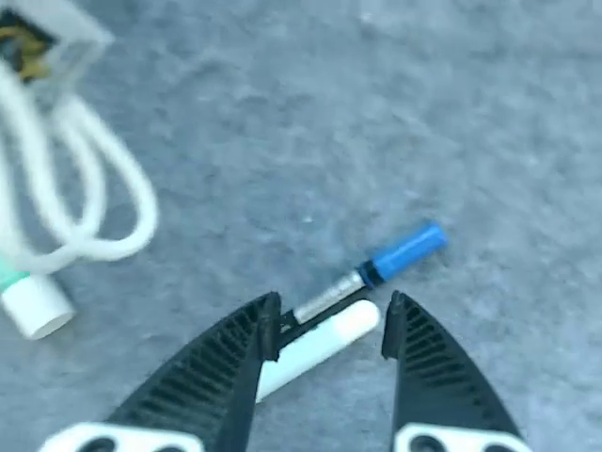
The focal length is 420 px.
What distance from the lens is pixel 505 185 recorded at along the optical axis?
0.474ft

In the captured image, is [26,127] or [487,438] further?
[26,127]

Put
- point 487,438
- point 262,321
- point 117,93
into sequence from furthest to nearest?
point 117,93, point 262,321, point 487,438

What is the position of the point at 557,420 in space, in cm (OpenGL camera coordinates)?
(8.5, -6.7, -14.6)

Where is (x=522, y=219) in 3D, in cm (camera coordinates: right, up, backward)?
(7.1, 0.2, -14.4)

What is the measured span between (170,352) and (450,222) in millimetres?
125

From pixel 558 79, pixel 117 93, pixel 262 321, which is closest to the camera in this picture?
pixel 262 321

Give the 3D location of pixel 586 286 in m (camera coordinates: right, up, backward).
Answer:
(0.091, -0.020, -0.141)

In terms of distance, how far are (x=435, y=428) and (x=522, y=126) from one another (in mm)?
107

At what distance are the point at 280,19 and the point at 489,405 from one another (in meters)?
0.144

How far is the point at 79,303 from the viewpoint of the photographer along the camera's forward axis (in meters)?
0.188

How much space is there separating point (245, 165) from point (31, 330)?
111 millimetres

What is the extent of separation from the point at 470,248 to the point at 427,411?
7.8 centimetres

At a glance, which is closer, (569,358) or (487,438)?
(487,438)

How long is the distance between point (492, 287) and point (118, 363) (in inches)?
6.15

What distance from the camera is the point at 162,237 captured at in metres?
0.176

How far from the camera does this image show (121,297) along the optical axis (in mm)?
182

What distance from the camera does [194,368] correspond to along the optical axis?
9.5 cm

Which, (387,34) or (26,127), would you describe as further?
(387,34)

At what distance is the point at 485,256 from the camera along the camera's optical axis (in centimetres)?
14.7

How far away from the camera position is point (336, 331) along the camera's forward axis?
153 mm

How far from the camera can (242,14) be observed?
6.41 inches

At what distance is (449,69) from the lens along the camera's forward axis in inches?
5.77
